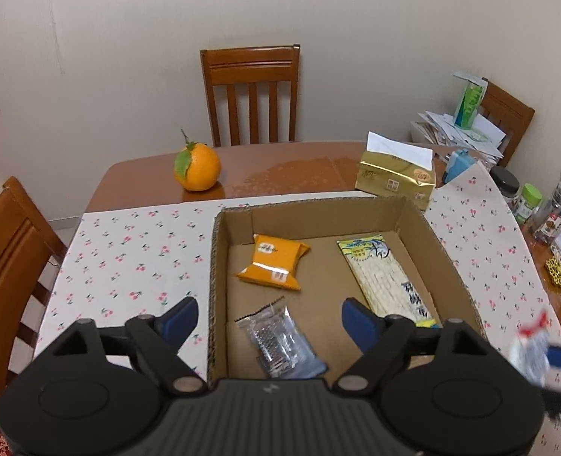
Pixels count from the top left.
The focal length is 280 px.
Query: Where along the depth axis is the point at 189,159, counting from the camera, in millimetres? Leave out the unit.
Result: 412
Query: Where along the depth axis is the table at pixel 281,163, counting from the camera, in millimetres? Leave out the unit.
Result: 525
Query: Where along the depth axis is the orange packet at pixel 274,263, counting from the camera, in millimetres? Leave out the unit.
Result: 302
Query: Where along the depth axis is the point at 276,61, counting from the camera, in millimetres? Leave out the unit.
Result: 943
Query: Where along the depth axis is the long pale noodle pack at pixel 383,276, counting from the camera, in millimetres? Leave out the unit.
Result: 308
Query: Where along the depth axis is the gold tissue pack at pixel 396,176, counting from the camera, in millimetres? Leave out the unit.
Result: 415
